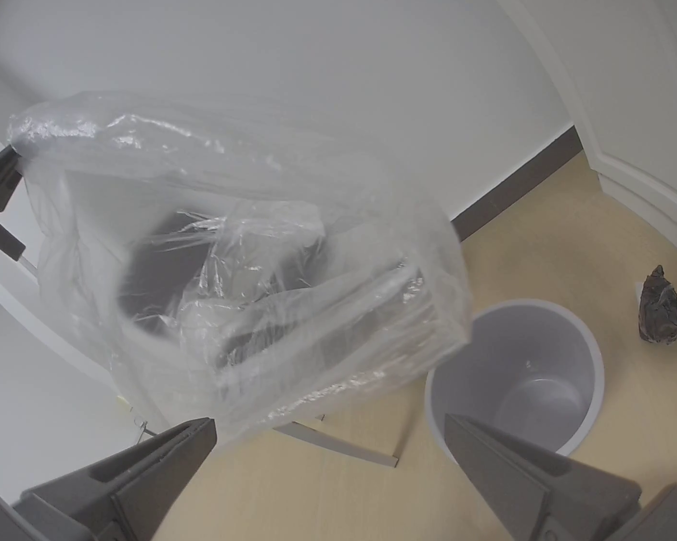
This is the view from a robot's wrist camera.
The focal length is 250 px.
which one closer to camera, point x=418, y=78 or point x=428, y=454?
point x=428, y=454
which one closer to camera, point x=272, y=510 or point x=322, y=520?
point x=322, y=520
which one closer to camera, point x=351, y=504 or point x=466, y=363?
point x=466, y=363
